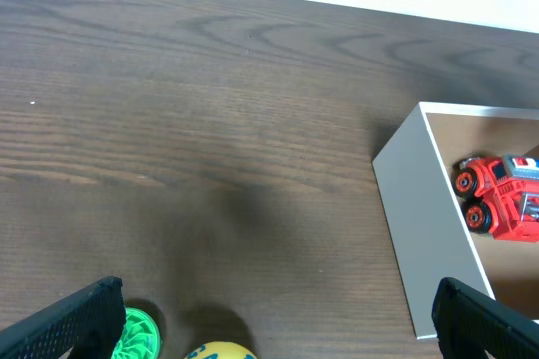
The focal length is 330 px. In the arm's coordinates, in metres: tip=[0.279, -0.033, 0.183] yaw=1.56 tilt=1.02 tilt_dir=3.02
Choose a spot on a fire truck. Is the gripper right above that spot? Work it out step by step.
Fire truck: pixel (499, 183)
Going straight down, the gripper lands at: (233, 343)
Error right in the image: about 0.252 m
Error up in the image: about 0.148 m
Image right, in the arm's axes = (cos(yaw), sin(yaw)) = (cos(1.56), sin(1.56)) = (0.011, 1.000)
Image up, in the arm's axes = (-sin(yaw), cos(yaw)) = (-1.000, 0.011)
Move = error right * image right + error up * image up = 0.252 * (0.011, 1.000) + 0.148 * (-1.000, 0.011) = (-0.145, 0.254) m
Target = tip + move = (0.279, -0.033) + (-0.145, 0.254) = (0.134, 0.221) m
Length of the move = sqrt((-0.145)^2 + 0.254^2) = 0.292 m
Lined up (within 0.02 m)? 0.292 >= 0.02, so no
